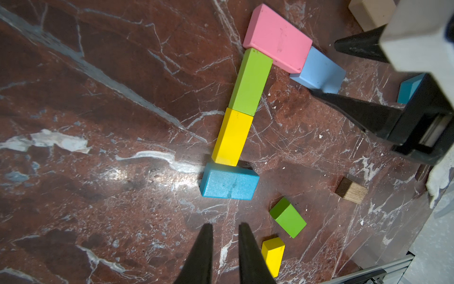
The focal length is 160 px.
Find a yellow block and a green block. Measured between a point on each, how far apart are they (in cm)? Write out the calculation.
Yellow block: pixel (237, 121), depth ≈ 14.8 cm
Green block: pixel (256, 63), depth ≈ 13.8 cm
Difference across the image ≈ 4.9 cm
Depth difference = 14.8 - 13.8 = 1.0 cm
Straight-line distance = √(difference across the image² + depth difference²) = √(4.9² + 1.0²) = 5.0 cm
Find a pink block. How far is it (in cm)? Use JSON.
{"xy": [273, 37], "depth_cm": 13.5}
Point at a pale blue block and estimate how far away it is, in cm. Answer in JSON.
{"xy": [322, 75], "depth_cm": 16.5}
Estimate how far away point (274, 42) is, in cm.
13.6
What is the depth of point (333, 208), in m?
0.279
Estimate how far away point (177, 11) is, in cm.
11.8
